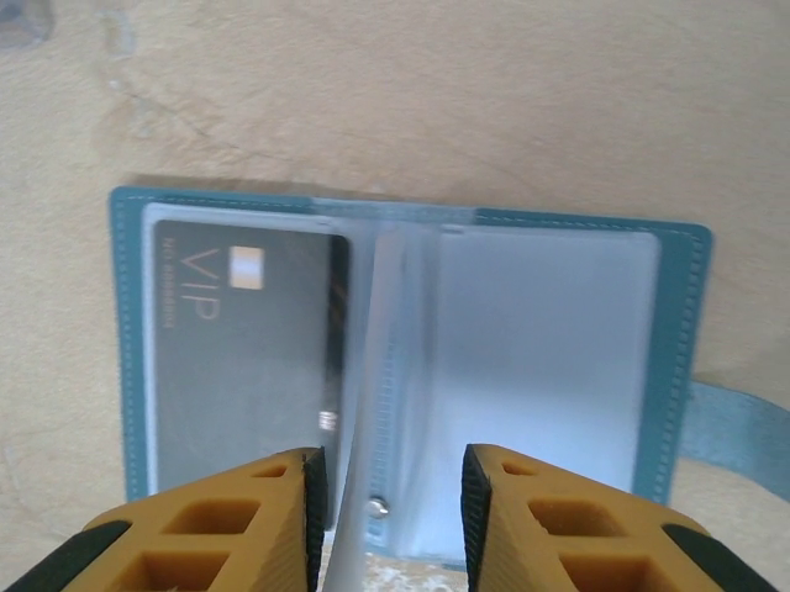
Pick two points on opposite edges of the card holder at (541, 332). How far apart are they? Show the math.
Physical span ≈ 15.8 cm
Edge pixels: (121, 363), (686, 400)
Span in pixels = sqrt((686 - 121)^2 + (400 - 363)^2) = 566 px
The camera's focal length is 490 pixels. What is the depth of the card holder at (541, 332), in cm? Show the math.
Distance from the camera = focal length * physical span / span in pixels = 490 * 15.8 / 566 = 13.7 cm
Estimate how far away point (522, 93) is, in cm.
12.2
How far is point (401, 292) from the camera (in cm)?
12.9
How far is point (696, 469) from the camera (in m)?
0.133
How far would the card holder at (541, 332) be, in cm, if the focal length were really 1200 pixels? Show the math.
Distance from the camera = focal length * physical span / span in pixels = 1200 * 15.8 / 566 = 33.5 cm
